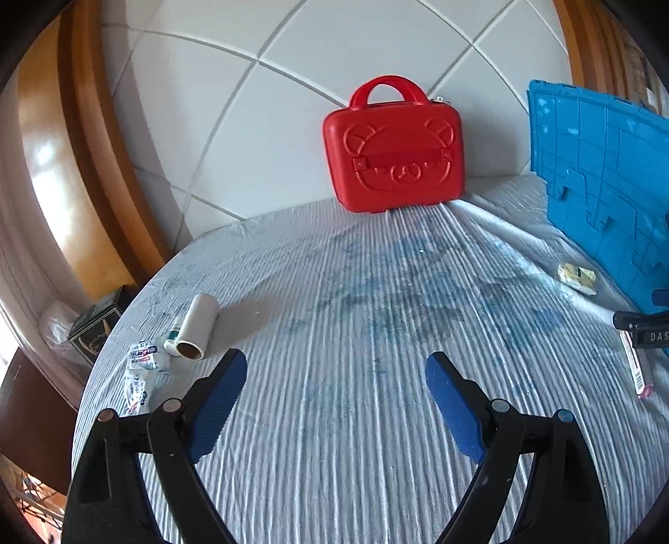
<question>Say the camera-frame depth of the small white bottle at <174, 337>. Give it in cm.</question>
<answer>31.9 centimetres.</answer>
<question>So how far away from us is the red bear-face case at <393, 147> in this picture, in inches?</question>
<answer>17.3 inches.</answer>
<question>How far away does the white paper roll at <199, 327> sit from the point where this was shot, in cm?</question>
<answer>32.5 centimetres.</answer>
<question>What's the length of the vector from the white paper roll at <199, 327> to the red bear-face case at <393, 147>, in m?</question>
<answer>0.461 metres.</answer>
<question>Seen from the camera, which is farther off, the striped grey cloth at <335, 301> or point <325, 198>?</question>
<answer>Point <325, 198>.</answer>
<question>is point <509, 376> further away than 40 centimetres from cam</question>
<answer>Nope.</answer>
